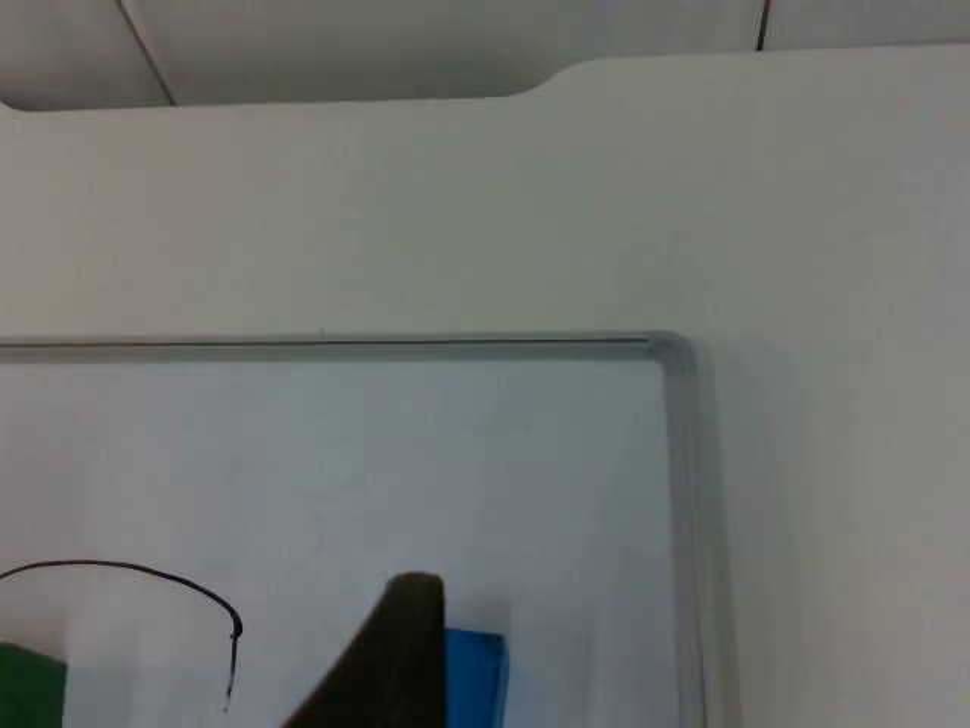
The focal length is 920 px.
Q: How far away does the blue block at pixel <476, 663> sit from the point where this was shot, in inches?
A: In this image, the depth of the blue block at pixel <476, 663> is roughly 14.3 inches.
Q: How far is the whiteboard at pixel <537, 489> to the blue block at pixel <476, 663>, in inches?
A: As the crow flies, the whiteboard at pixel <537, 489> to the blue block at pixel <476, 663> is 4.4 inches.
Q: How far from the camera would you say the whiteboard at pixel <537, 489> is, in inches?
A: Seen from the camera, the whiteboard at pixel <537, 489> lies at a depth of 17.9 inches.
